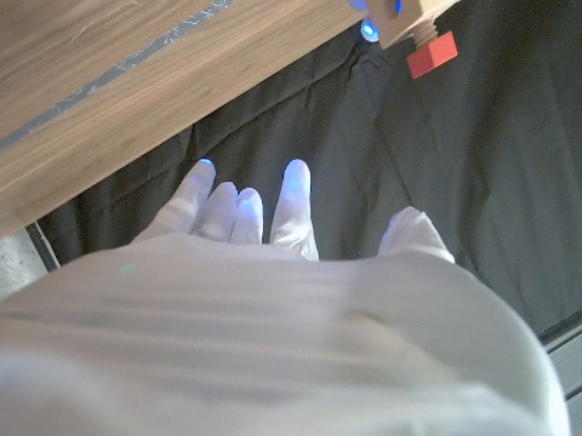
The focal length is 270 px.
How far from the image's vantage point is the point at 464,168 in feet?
2.198

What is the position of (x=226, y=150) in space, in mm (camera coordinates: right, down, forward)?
(-142, -132, 567)

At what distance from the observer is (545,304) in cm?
72.2

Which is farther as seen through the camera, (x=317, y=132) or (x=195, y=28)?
(x=317, y=132)

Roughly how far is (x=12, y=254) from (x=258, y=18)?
649 millimetres

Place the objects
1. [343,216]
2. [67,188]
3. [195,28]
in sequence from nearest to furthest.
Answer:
[195,28] → [67,188] → [343,216]

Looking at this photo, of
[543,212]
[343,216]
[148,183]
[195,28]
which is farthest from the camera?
[543,212]

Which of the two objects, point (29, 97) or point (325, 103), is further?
point (325, 103)

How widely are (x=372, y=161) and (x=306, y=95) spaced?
0.654ft

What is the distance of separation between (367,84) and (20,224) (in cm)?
76.0

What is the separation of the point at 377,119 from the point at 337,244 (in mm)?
268

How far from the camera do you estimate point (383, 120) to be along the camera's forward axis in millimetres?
628

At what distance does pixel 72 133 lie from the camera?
13.26 inches

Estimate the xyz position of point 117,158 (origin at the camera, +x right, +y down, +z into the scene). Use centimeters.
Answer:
(-32.9, -10.5, 47.6)

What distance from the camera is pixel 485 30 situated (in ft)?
2.161

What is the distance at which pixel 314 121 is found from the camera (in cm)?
59.9

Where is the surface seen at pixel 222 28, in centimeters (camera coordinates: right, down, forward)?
(-9.0, -22.4, 34.3)

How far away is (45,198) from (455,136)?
0.849 meters

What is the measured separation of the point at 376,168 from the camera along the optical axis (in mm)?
632

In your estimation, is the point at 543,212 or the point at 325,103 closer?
the point at 325,103

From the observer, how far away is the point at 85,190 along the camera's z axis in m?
0.517

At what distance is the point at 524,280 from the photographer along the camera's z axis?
2.327ft

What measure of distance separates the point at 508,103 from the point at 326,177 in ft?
1.447
